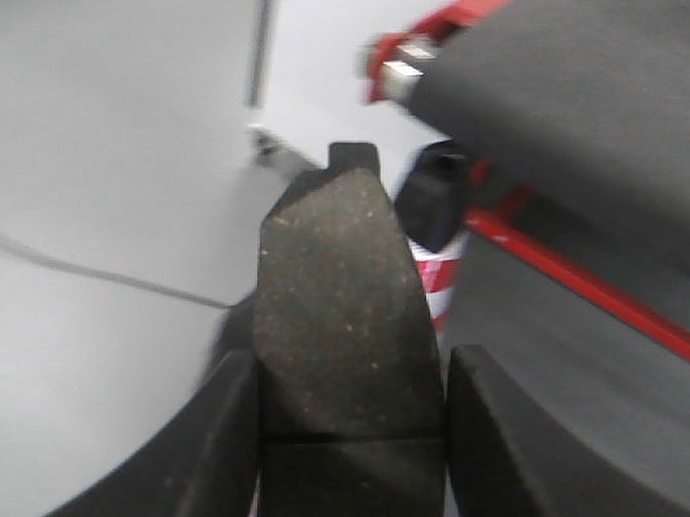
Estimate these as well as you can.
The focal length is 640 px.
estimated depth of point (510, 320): 1.55 m
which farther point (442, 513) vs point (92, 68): Point (92, 68)
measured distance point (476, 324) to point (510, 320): 0.09 m
